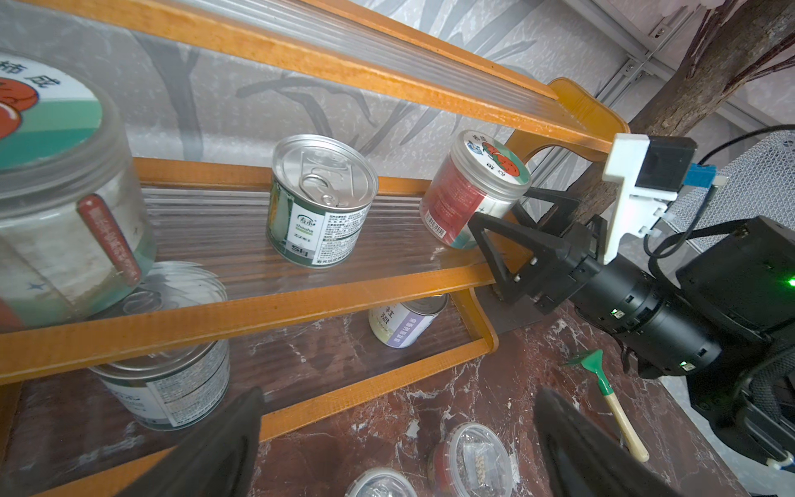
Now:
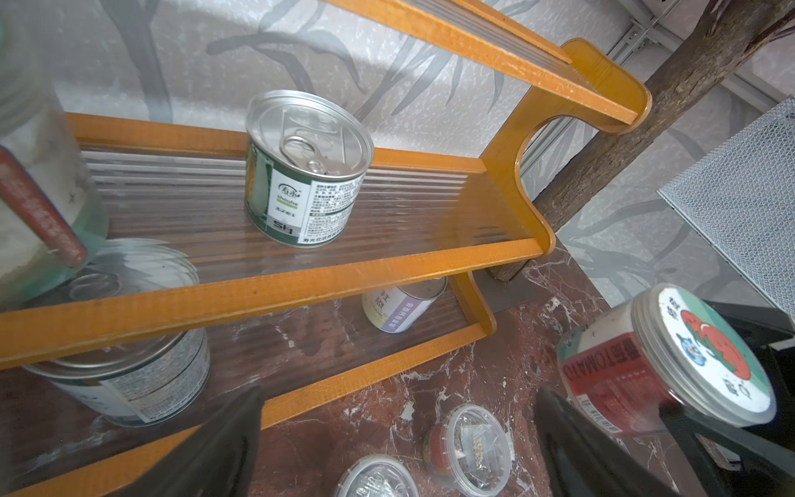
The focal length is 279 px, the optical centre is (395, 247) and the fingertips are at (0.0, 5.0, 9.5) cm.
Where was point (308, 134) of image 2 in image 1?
[322, 171]
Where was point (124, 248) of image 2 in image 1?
[166, 270]
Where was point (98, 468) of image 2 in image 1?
[125, 468]
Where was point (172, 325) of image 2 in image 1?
[207, 335]
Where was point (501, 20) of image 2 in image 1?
[490, 68]
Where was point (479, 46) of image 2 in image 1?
[464, 103]
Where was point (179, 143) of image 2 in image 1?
[211, 179]
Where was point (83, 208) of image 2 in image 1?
[141, 238]
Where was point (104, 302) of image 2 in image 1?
[155, 315]
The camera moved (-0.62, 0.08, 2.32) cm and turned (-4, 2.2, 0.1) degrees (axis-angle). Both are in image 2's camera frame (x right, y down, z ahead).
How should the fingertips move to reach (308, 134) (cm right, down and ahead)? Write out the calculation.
Match in image 1: (322, 171)
Lens distortion: small, but non-square pixels can throw off triangulation
Depth by eye ≈ 16.9 cm
Right of the camera ≈ -5.3 cm
Down from the camera ≈ -6.4 cm
Offset = (right, down, depth) − fingertips = (-5.3, -6.4, 16.9) − (0.0, 5.0, 9.5) = (-5.3, -11.4, 7.4) cm
Between the fingers? no
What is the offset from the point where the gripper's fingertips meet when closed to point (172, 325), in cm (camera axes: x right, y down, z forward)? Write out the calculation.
Match in image 1: (207, 335)
Lens distortion: small
With the camera's turn undone = (207, 335) rotated by (4, -2.2, -0.1) degrees = (195, 316)
Shift in x = 195 − 172 = 23 px
Pixels from centre = 195 − 395 = -200 px
Depth = (focal length × move right − pixels from centre × move ahead) / shift = (279 × (-0.62) − (-200) × 2.32) / 23 = (-172.98 − (-464)) / 23 = 291.02 / 23 = 12.7 cm
Right of the camera ≈ -10.2 cm
Down from the camera ≈ 3.4 cm
Offset = (right, down, depth) − fingertips = (-10.2, 3.4, 12.7) − (0.0, 5.0, 9.5) = (-10.2, -1.6, 3.2) cm
Between the fingers? no
